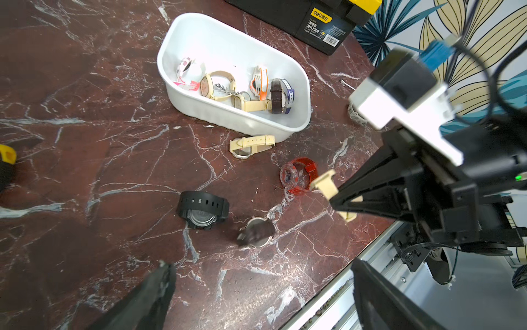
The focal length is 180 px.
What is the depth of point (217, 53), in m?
0.352
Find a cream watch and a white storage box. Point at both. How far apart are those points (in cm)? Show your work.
Cream watch: pixel (244, 147), depth ≈ 29.4 cm
White storage box: pixel (200, 38), depth ≈ 32.7 cm
Gap in the image plane ≈ 20.1 cm
Depth gap = 32.7 - 29.4 = 3.3 cm
Total distance = sqrt(gap in the image plane^2 + depth gap^2) = sqrt(20.1^2 + 3.3^2) = 20.4 cm
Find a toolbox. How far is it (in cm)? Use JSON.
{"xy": [319, 22], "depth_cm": 46.9}
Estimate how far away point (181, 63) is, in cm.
29.9
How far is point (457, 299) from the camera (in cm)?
39.0
